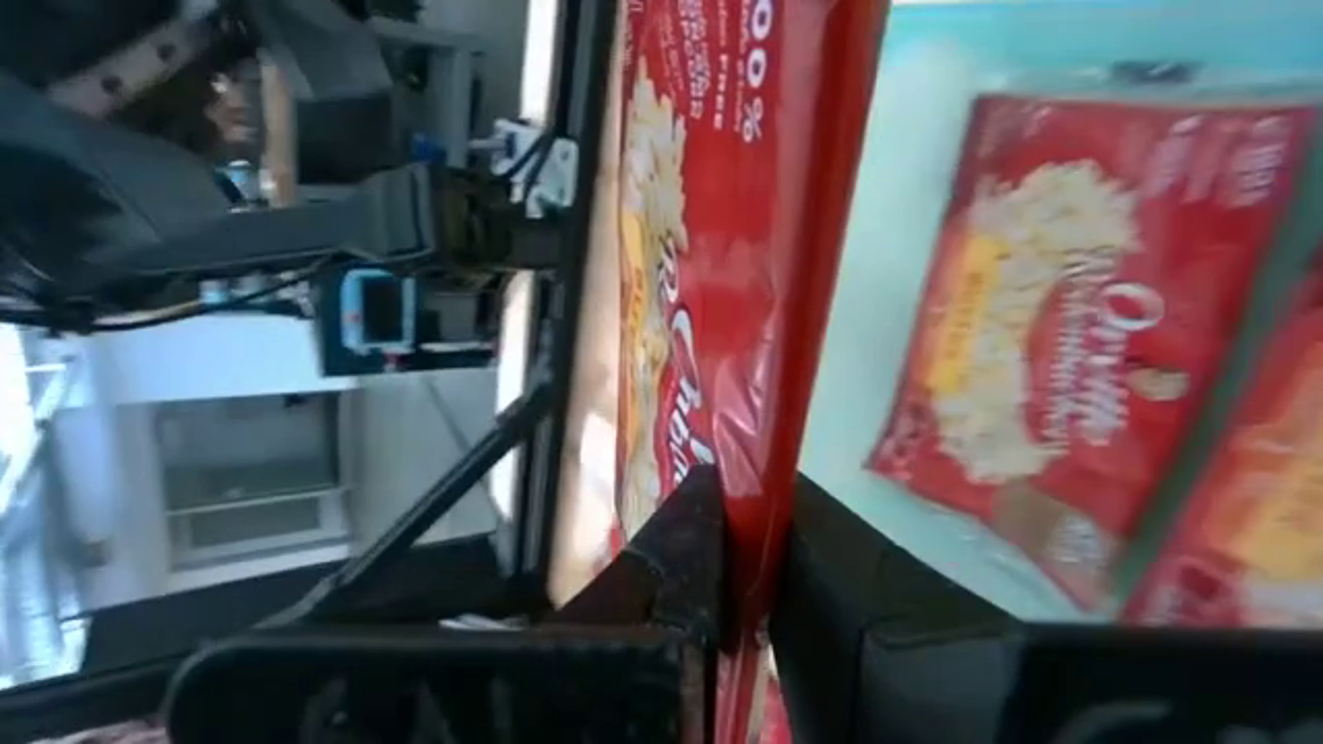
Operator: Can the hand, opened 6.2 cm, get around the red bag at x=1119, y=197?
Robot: No.
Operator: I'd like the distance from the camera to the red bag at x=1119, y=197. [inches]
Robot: 8.1 in.
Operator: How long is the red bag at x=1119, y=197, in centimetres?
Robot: 15.0 cm.
